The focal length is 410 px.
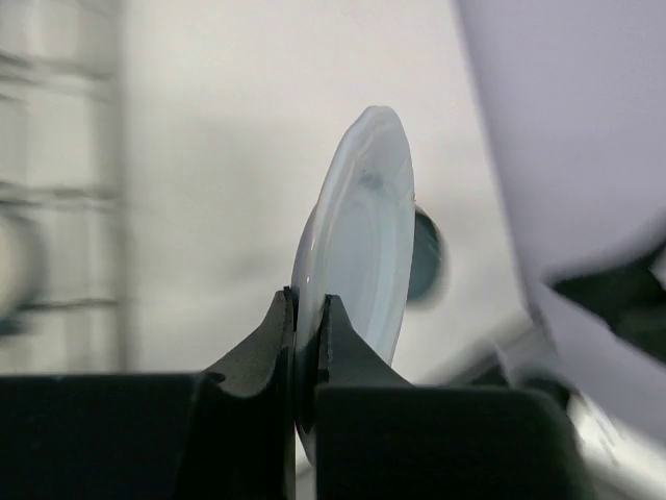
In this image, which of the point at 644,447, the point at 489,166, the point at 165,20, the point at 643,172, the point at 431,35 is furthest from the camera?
the point at 489,166

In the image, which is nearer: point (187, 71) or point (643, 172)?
point (187, 71)

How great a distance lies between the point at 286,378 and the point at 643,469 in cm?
57.0

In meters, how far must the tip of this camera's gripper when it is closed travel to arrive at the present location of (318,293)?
0.028

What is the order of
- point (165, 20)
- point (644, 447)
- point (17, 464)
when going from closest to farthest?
point (17, 464), point (165, 20), point (644, 447)

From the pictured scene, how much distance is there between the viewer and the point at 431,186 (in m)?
0.629

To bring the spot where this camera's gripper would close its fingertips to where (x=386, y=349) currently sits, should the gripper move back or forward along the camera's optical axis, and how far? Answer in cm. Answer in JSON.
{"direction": "forward", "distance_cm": 5.6}

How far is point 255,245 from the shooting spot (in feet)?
1.428

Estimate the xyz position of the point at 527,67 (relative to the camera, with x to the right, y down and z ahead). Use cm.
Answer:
(34.8, -33.0, 71.8)

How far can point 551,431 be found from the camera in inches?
1.26

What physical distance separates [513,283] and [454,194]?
8.51 inches

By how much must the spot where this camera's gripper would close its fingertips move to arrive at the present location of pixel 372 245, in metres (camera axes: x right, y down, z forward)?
(0.024, -0.021, 0.037)

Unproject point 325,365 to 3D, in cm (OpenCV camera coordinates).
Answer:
(-0.1, 2.3, 8.4)

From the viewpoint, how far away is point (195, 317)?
0.386 meters

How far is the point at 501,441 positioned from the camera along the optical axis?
0.031 m

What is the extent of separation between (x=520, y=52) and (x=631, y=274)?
22.26 inches

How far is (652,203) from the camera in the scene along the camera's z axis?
0.617 m

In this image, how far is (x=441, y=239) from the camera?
0.627 m

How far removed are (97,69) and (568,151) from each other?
27.59 inches

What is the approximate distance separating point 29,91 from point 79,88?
3.7 centimetres

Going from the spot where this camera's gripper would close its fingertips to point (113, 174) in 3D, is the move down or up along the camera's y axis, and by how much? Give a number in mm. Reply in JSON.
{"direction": "up", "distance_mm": 87}

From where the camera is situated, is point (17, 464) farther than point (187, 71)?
No

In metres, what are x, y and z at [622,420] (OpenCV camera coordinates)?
(0.521, 0.299, 0.720)

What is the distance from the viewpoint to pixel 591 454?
1.536 ft

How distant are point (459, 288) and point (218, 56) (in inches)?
18.34

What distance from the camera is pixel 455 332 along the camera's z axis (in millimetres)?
618

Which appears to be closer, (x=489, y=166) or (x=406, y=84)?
(x=406, y=84)
